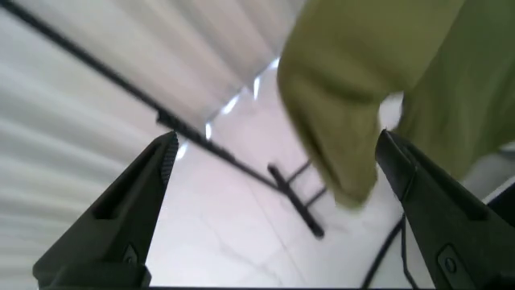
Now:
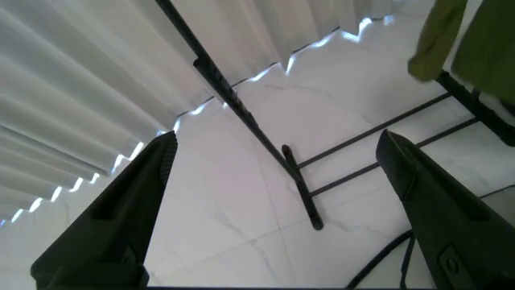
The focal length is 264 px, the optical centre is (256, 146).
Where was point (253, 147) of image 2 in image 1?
[240, 174]
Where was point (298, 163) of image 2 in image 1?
[286, 178]
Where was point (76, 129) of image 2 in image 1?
[66, 201]
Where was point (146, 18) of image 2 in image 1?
[109, 82]
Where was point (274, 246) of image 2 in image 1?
[284, 265]
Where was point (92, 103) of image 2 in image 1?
[76, 172]
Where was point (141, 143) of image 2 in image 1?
hidden
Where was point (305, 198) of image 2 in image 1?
[301, 211]
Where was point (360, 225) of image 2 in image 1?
[357, 223]
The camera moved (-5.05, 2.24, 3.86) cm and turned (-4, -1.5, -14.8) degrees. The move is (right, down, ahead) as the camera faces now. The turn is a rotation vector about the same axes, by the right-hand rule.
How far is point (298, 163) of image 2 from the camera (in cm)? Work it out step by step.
Match in image 1: (286, 178)
Lens distortion: small
Corrected for the turn = (286, 178) rotated by (4, 1.5, 14.8) degrees = (286, 167)
Parallax in x = 286 - 298 = -12 px
Pixels from centre = 286 - 256 = 30 px
Depth = (focal length * move right - pixels from centre * move ahead) / parallax = (264 * (-5.05) - 30 * 3.86) / (-12) = (-1333.2 - 115.8) / (-12) = -1449 / (-12) = 120.8 cm
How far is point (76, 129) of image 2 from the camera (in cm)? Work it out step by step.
Match in image 1: (66, 201)
Lens distortion: small
Corrected for the turn = (66, 201) rotated by (4, 1.5, 14.8) degrees = (72, 133)
Parallax in x = 72 - 76 = -4 px, too small to triangulate
Depth ~ 140.4 cm
